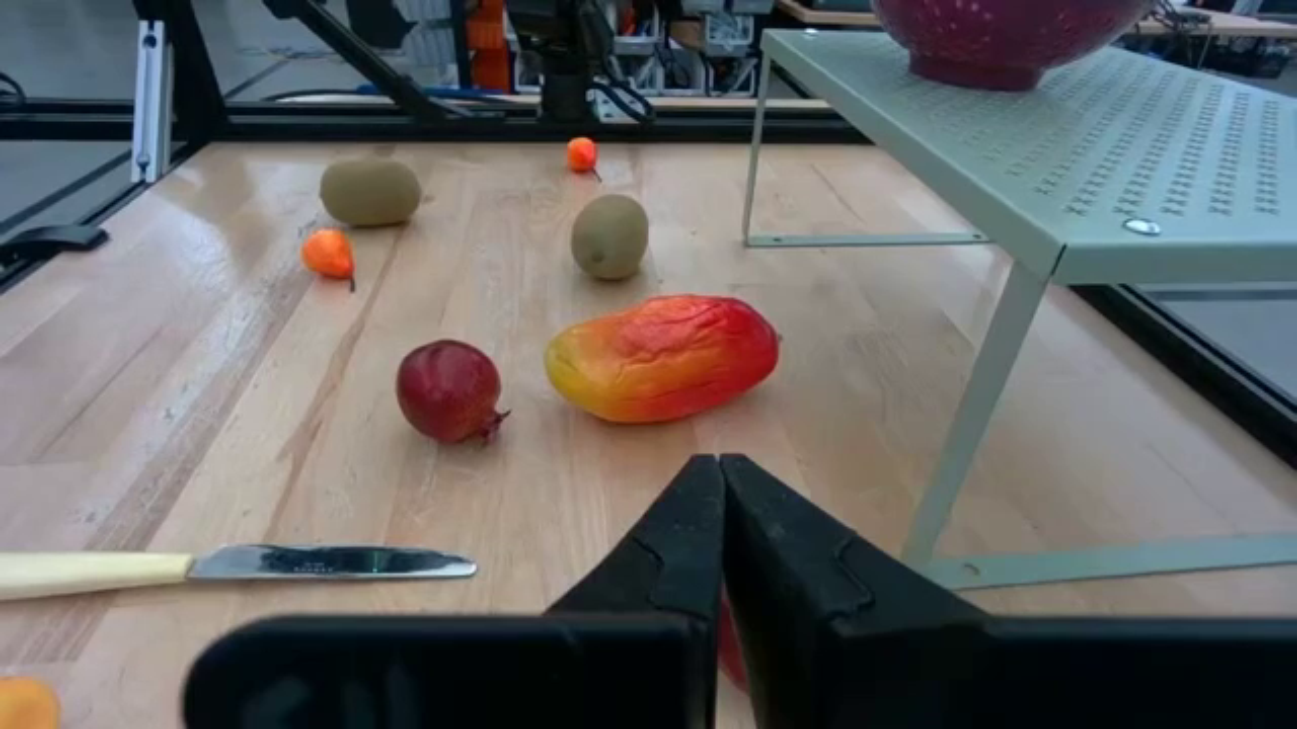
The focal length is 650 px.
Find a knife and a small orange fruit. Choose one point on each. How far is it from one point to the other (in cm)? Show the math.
Knife: pixel (37, 574), depth ≈ 24.5 cm
Small orange fruit: pixel (327, 250), depth ≈ 43.8 cm
Offset across the image ≈ 15.8 cm
Depth offset = 43.8 − 24.5 = 19.3 cm
Straight-line distance = √(offset across the image² + depth offset²) = √(15.8² + 19.3²) = 24.9 cm
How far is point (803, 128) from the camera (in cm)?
72.7
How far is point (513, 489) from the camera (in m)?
0.302
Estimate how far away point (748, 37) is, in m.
2.258
